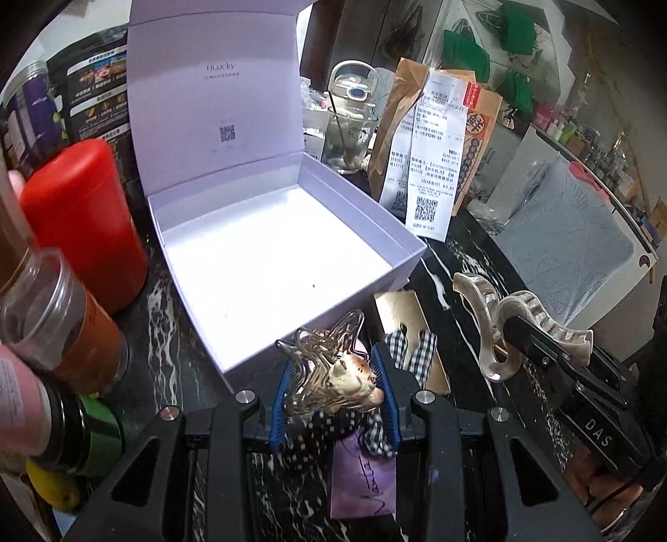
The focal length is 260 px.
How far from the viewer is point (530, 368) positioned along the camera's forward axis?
0.249m

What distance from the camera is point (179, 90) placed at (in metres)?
0.183

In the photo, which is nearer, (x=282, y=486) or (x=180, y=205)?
(x=282, y=486)

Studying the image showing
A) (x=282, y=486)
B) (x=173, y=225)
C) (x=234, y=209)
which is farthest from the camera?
(x=234, y=209)

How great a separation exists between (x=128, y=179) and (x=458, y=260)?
1.475ft

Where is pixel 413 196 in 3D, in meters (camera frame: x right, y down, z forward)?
(0.111, -0.116, 0.325)

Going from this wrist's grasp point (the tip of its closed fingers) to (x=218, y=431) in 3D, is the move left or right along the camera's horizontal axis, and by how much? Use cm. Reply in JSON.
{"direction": "left", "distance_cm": 3.3}

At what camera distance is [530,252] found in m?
0.676

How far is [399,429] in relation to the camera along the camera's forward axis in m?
0.067

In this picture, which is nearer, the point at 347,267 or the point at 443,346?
the point at 443,346

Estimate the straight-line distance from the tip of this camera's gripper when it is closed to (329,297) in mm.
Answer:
127

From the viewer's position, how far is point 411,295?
0.231 meters

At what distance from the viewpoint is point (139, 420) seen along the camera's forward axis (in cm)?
14.3

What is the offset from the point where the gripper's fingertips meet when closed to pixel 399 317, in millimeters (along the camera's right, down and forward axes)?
(58, -5, 83)

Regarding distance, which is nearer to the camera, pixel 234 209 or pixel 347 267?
pixel 347 267

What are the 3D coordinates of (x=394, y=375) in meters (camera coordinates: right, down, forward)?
(0.023, 0.035, 0.091)

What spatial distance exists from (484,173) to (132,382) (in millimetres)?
2482

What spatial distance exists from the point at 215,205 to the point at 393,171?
9.41 inches

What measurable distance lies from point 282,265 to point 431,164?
0.799ft

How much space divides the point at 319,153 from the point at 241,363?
0.342m

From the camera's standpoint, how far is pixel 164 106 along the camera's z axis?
18.2 centimetres

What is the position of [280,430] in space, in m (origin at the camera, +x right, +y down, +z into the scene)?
(-0.016, 0.048, 0.071)

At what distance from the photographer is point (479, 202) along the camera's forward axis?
1.478 meters

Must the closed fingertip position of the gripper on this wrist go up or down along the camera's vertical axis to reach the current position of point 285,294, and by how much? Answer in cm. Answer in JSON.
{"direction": "up", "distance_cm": 2.3}

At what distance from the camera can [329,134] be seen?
42.0cm

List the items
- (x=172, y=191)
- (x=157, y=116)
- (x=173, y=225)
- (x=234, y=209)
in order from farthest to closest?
(x=234, y=209) > (x=173, y=225) > (x=172, y=191) > (x=157, y=116)

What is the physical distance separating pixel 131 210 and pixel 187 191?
7.9cm
